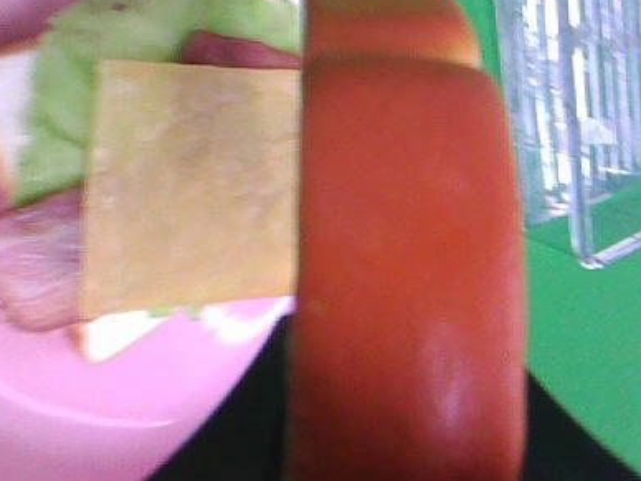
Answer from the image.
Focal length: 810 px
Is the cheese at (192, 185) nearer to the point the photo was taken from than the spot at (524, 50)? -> yes
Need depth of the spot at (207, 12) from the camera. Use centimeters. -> 26.8cm
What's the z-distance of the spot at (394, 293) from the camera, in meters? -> 0.066m
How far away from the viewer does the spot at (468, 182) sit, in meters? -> 0.068m
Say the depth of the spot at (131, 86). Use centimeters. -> 25.8cm
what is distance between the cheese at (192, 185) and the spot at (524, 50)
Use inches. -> 7.7in
